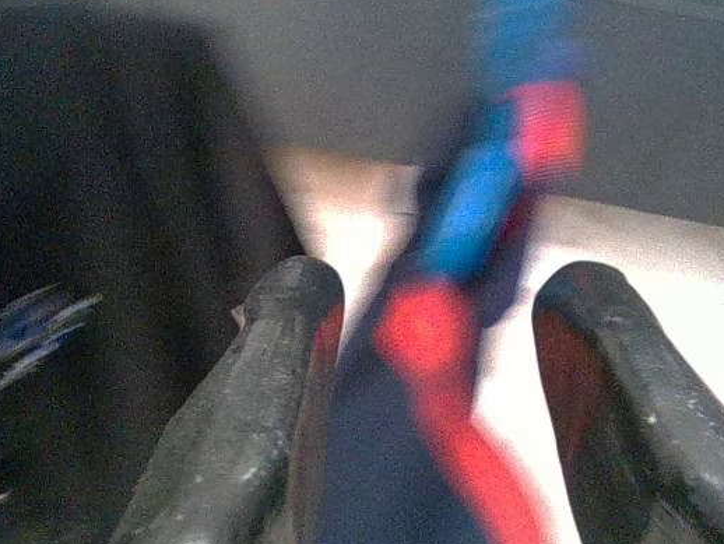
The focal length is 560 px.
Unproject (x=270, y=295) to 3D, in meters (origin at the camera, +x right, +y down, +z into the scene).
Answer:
(-0.013, 0.003, 0.081)

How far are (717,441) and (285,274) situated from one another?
0.060 metres

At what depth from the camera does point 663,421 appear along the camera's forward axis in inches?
2.34

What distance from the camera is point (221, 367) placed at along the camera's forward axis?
0.069 metres

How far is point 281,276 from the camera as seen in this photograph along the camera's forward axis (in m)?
0.087

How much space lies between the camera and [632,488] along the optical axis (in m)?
0.062

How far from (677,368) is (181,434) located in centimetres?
5.7

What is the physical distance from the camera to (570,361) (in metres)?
0.080

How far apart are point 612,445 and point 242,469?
44 millimetres

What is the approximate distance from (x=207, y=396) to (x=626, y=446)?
0.160 feet

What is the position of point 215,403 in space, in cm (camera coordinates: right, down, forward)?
(-1.6, 1.5, 6.3)

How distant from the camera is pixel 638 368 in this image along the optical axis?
0.065 m

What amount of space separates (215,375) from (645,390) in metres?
0.050

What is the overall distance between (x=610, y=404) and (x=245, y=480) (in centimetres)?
4.4

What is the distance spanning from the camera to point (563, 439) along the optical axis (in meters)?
0.084

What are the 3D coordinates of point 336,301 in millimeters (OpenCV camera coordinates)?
(-4, 5, 91)

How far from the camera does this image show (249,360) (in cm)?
6.8

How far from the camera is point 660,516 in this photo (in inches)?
2.28
